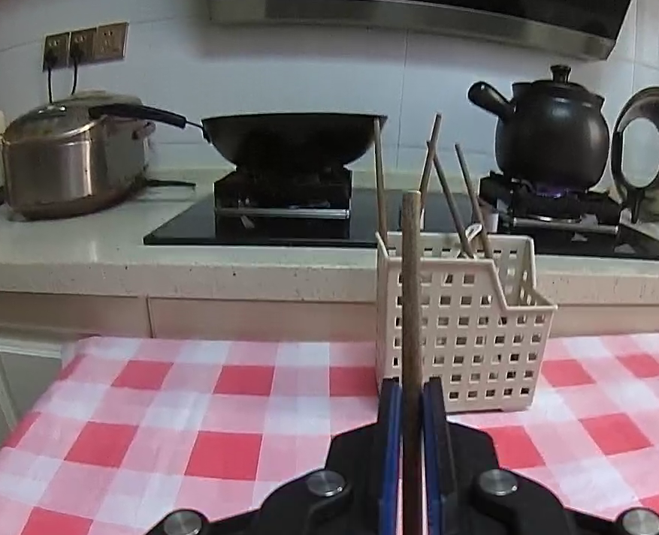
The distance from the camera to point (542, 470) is 30.5cm.
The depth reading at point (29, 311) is 53.3cm.
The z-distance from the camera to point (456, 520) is 6.7cm.
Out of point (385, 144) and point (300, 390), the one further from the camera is point (385, 144).
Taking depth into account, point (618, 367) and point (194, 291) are 48.9cm apart.
